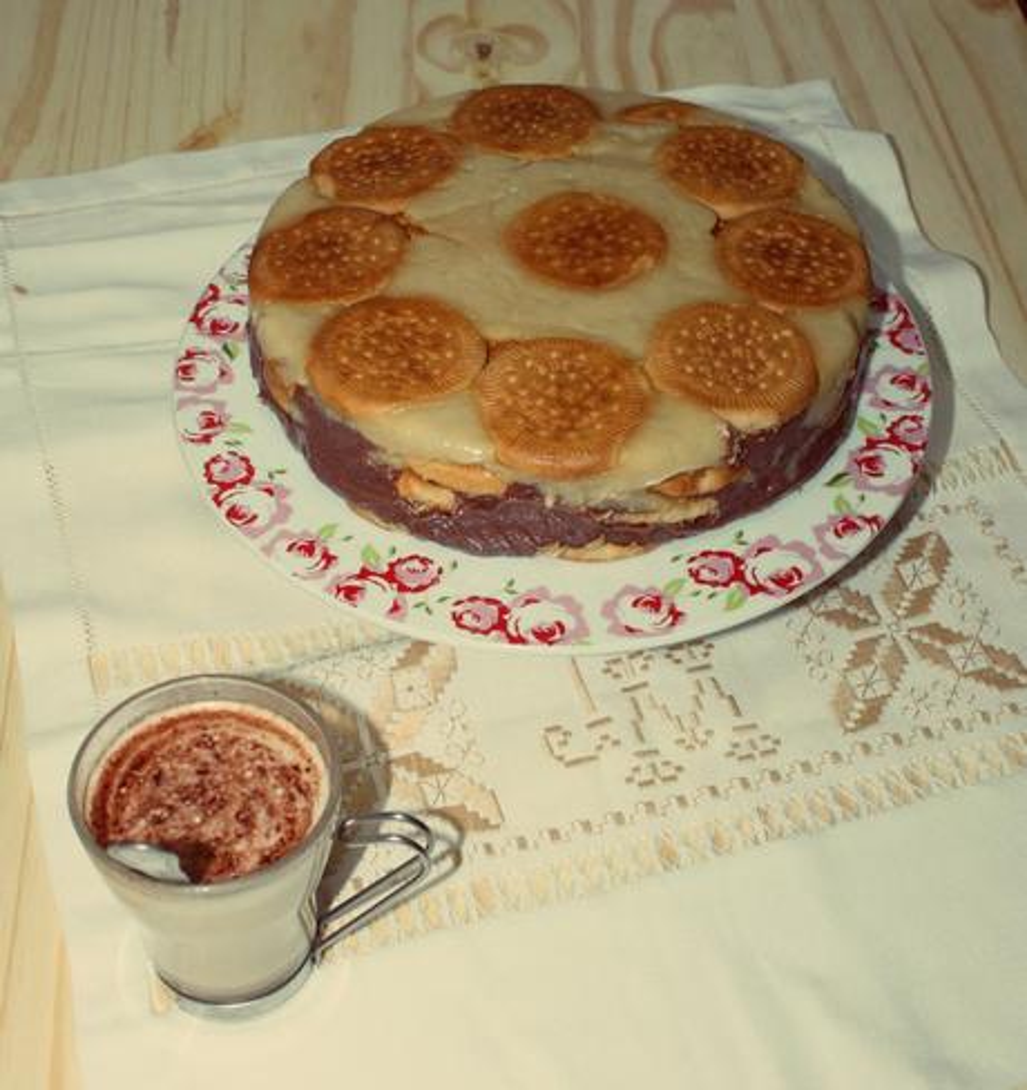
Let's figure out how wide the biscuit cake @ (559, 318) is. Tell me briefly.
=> The biscuit cake @ (559, 318) is approximately 22.3 cm in width.
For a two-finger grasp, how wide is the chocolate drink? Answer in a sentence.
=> The real width of the chocolate drink is roughly 7.5 cm.
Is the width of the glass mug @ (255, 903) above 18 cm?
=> No
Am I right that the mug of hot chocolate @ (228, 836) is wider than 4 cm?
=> Yes
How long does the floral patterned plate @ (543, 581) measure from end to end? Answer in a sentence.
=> The object referred to as the floral patterned plate @ (543, 581) is roughly 24.3 cm long.
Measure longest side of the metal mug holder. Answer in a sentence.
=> In the real world, the longest dimension of the metal mug holder is about 9.7 cm.
